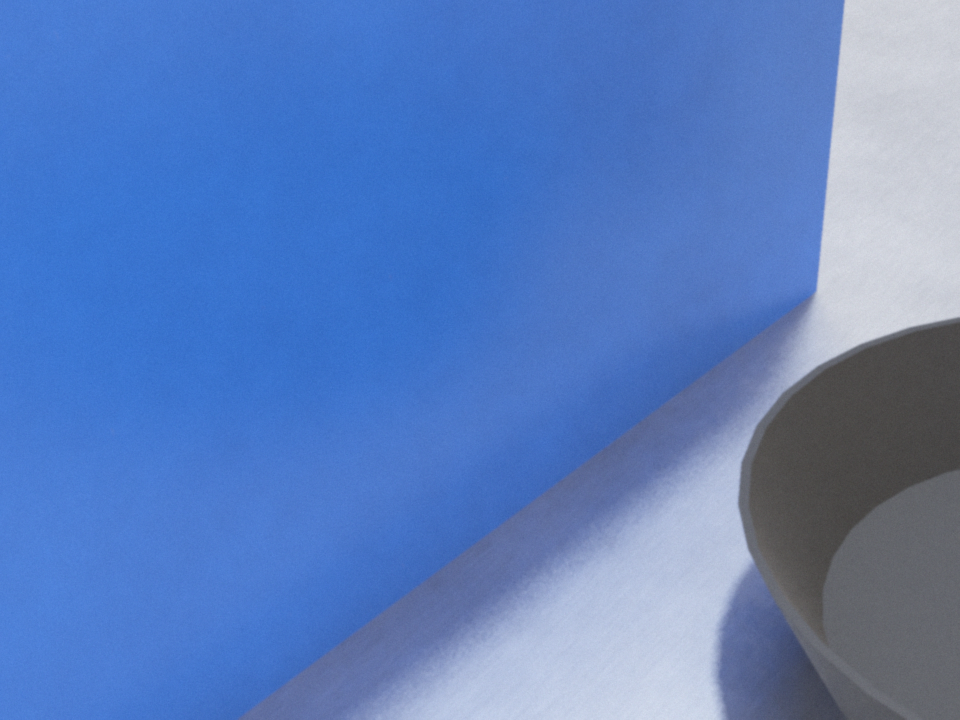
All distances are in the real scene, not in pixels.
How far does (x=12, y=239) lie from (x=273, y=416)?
0.343 ft

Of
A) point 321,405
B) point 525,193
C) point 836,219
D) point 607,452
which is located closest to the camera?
point 321,405

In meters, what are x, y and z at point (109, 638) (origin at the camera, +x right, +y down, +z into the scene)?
(-0.091, 0.068, 0.433)

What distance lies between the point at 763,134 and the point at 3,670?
331mm

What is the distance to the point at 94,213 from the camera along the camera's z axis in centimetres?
38.5

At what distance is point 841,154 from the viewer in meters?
0.803

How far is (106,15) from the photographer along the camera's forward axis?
37.0 centimetres

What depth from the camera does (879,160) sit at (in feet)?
2.615

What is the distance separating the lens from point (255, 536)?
465 millimetres

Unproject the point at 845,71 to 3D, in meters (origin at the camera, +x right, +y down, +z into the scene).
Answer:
(0.185, -0.146, 0.891)

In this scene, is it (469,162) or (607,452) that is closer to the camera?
(469,162)

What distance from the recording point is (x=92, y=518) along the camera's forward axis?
16.33 inches

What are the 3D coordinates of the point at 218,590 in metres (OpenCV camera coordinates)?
(-0.068, 0.060, 0.460)

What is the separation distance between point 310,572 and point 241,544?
0.110 feet

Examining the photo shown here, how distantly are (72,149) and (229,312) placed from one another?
69 mm

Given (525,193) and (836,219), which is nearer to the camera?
(525,193)

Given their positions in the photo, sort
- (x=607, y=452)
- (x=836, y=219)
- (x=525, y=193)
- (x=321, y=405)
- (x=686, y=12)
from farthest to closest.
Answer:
(x=836, y=219), (x=607, y=452), (x=686, y=12), (x=525, y=193), (x=321, y=405)

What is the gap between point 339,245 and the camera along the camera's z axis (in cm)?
45.4

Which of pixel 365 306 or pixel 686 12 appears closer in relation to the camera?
pixel 365 306

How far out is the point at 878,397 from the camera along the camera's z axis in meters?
0.565

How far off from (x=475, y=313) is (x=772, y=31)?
16.4 cm

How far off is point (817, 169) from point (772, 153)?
39 mm

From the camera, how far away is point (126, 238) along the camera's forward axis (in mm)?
395
